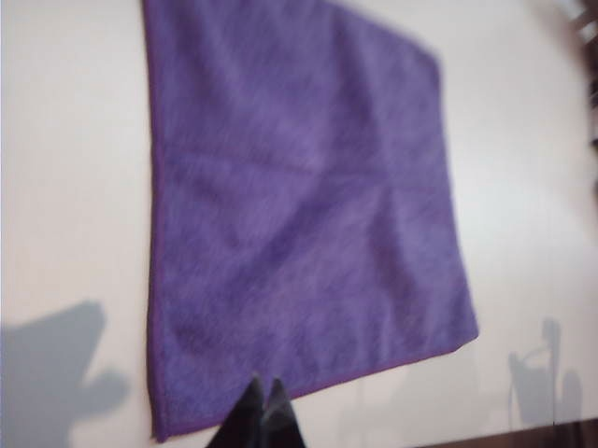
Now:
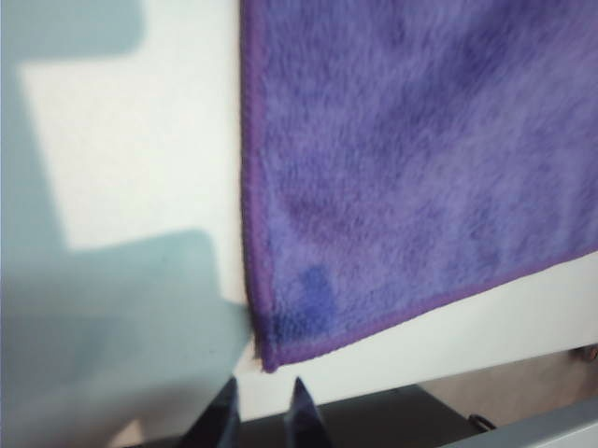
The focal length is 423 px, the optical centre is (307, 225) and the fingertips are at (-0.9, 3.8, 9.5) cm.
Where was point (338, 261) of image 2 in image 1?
[207, 367]
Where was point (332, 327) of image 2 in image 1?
[203, 411]
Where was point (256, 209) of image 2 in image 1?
[156, 331]
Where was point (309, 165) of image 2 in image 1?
[187, 307]
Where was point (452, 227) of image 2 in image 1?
[282, 346]
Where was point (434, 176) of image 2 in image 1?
[263, 313]
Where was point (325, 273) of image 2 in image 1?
[199, 375]
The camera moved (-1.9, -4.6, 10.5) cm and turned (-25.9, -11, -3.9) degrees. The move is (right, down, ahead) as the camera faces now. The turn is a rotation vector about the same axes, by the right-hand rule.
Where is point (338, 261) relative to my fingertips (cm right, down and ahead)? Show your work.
Same point in image 1: (207, 367)
Lens distortion: small
With the camera's turn undone = (207, 367) rotated by (25.9, 11, 3.9) degrees = (291, 165)
Parallax in y = 165 - 261 = -96 px
Pixels from centre = 165 - 225 = -60 px
Depth = (focal length · move down - pixels from centre · move ahead) / parallax = (423 · (-4.6) - (-60) · 10.5) / (-96) = (-1945.8 - (-630)) / (-96) = -1315.8 / (-96) = 13.7 cm
Right of the camera = (x - centre x) · depth / focal length = (338 - 307) · 13.7 / 423 = 1.0 cm
Down from the camera = (y - centre y) · depth / focal length = (261 - 225) · 13.7 / 423 = 1.2 cm
Offset = (right, down, depth) - fingertips = (1.0, 1.2, 13.7) - (-0.9, 3.8, 9.5) = (1.9, -2.6, 4.2) cm
Between the fingers? no
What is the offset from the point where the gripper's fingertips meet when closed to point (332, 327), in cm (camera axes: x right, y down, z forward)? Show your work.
Same point in image 1: (203, 411)
Lens distortion: small
With the camera's turn undone = (203, 411) rotated by (25.9, 11, 3.9) degrees = (287, 203)
Parallax in y = 203 - 327 = -124 px
Pixels from centre = 203 - 225 = -22 px
Depth = (focal length · move down - pixels from centre · move ahead) / parallax = (423 · (-4.6) - (-22) · 10.5) / (-124) = (-1945.8 - (-231)) / (-124) = -1714.8 / (-124) = 13.8 cm
Right of the camera = (x - centre x) · depth / focal length = (332 - 307) · 13.8 / 423 = 0.8 cm
Down from the camera = (y - centre y) · depth / focal length = (327 - 225) · 13.8 / 423 = 3.3 cm
Offset = (right, down, depth) - fingertips = (0.8, 3.3, 13.8) - (-0.9, 3.8, 9.5) = (1.7, -0.5, 4.3) cm
Between the fingers? no
